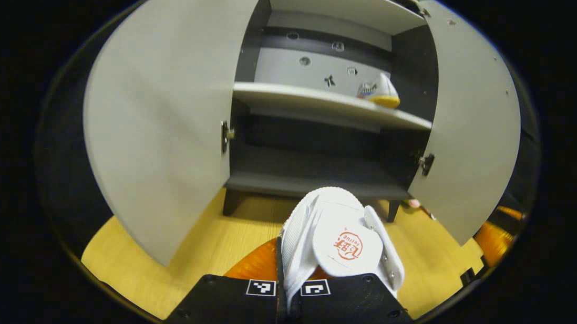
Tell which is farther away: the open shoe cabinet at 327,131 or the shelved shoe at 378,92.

open shoe cabinet

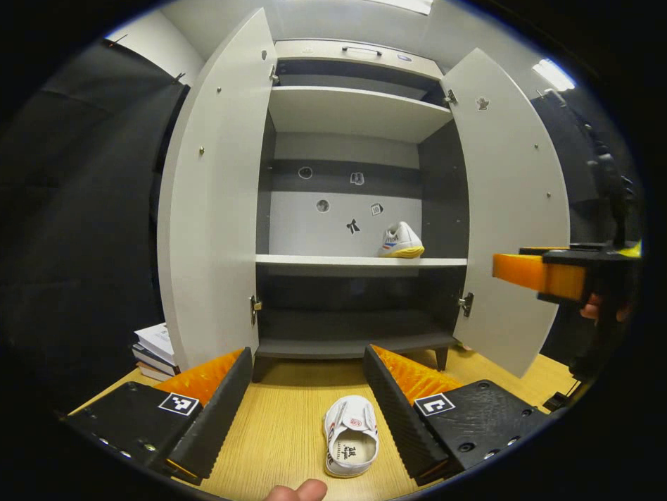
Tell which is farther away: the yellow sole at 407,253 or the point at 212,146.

yellow sole at 407,253

